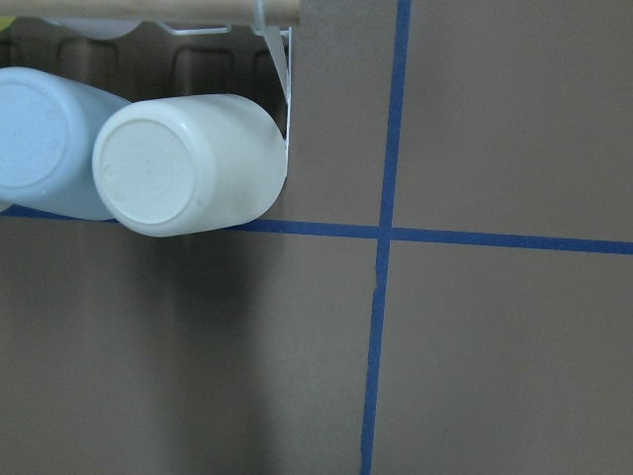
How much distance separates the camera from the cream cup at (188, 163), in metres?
Somewhere near 0.190 metres.

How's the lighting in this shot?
It's fairly dim, with a soft shadow on the tiles at lower left.

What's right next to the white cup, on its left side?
a light blue cup

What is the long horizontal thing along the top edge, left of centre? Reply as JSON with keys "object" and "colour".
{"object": "rod", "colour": "beige"}

